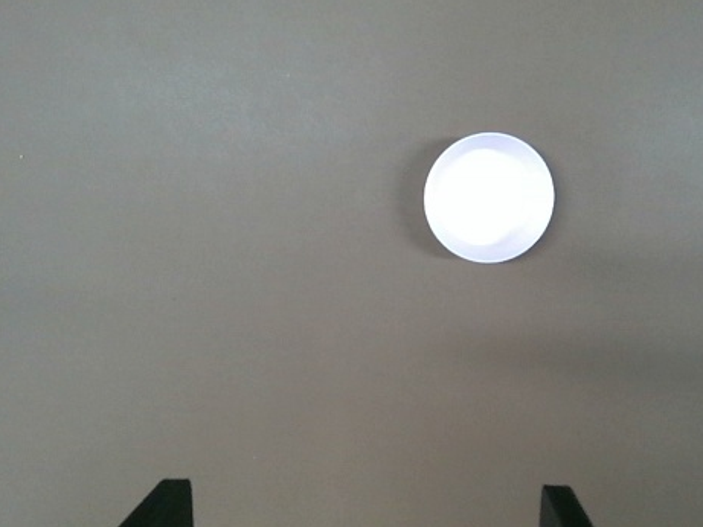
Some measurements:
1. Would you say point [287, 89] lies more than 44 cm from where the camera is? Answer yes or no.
Yes.
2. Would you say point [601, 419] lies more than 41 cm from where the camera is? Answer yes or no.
Yes.
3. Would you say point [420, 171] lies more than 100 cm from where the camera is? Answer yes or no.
No.
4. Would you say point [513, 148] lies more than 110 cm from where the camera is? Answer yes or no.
No.
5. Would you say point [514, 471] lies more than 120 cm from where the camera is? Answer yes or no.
No.
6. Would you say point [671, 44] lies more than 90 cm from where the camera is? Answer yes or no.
No.
